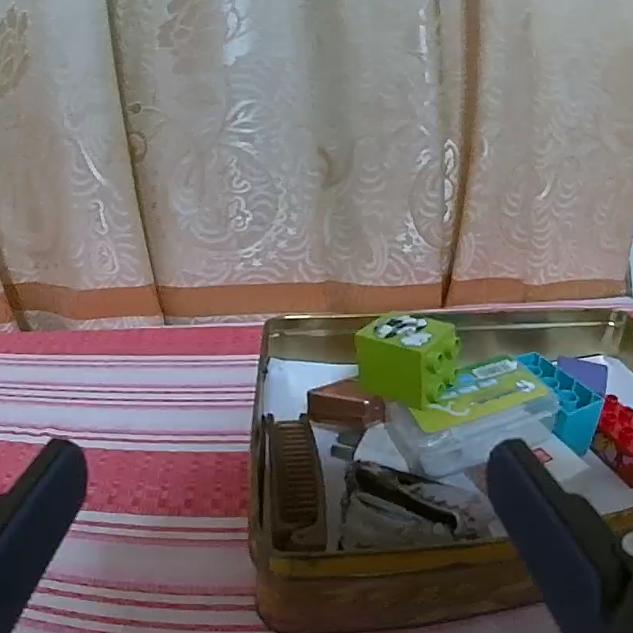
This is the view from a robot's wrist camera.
The brown comb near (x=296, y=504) is the destination. Which way should the green block near (x=406, y=355) be pushed: left or right?
A: right B: left
B

Hey, the place where the brown comb near (x=296, y=504) is: how would the green label near (x=489, y=387) have to move to get there, in the camera's left/right, up/down and forward/back?
A: 0.096m right, 0.048m up, 0.020m back B: 0.096m right, 0.048m down, 0.020m back C: 0.096m left, 0.048m up, 0.020m back D: 0.096m left, 0.048m down, 0.020m back
D

Does the green block near (x=406, y=355) measure under 0.03m across?
A: No B: Yes
A

The brown comb doesn't move. Which direction in the frame, up or down, does the green block near (x=406, y=355) have to travel to reach it?
A: up B: down
B

